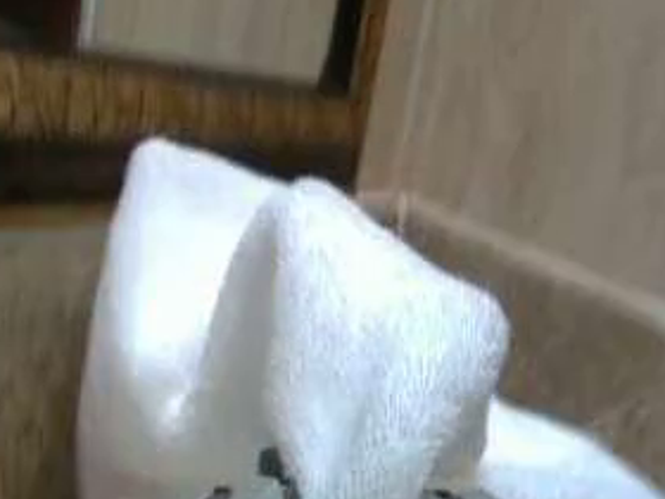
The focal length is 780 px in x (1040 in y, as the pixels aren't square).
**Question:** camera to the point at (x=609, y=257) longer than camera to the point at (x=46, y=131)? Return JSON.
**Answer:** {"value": true}

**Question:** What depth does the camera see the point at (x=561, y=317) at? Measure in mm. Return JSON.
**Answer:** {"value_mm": 528}

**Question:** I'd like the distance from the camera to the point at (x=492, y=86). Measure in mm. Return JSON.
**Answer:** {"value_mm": 559}

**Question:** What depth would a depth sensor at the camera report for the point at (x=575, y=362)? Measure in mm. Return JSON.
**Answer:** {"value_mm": 524}

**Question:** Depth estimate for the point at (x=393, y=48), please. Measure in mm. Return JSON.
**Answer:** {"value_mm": 560}

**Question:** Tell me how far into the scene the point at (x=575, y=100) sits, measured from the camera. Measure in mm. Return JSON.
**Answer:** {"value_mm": 532}

